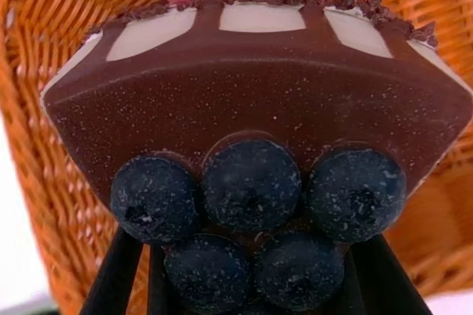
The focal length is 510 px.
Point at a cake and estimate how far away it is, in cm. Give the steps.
Location: (261, 111)
Edge pixels: (144, 243), (447, 66)
Apparent size = √((447 - 144)² + (243 - 66)²) = 351 px
True size ≈ 5.1 cm
Depth = focal length × true size / apparent size = 510 × 5.1 / 351 = 7.4 cm
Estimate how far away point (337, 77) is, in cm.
6.8
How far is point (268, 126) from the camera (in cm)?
7.3
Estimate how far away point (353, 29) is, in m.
0.076
